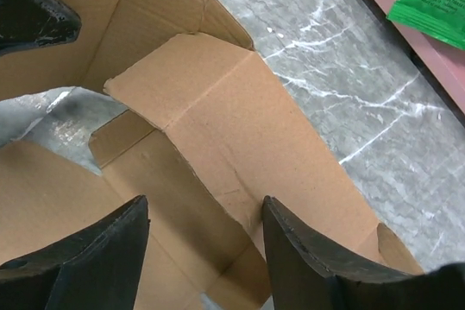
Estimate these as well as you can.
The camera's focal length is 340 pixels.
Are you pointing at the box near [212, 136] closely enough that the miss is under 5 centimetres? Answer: Yes.
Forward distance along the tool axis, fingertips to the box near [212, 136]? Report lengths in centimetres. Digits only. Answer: 1.6
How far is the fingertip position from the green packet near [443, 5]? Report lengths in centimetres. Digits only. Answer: 26.6
